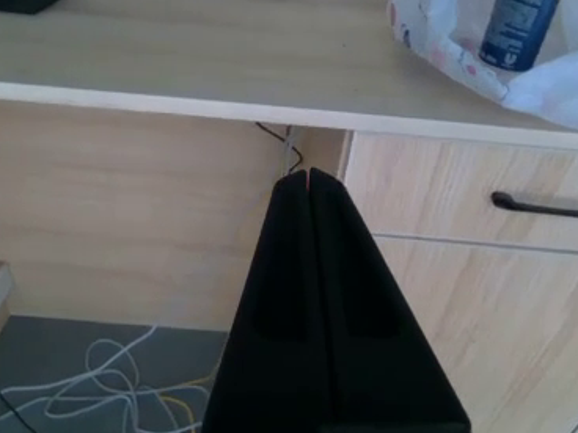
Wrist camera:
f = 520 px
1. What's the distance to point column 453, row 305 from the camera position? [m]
0.658
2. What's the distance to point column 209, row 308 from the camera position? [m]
1.382
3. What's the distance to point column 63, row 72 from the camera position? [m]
0.505
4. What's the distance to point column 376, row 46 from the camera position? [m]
0.652
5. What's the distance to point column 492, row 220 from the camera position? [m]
0.575
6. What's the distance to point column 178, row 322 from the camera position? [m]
1.415
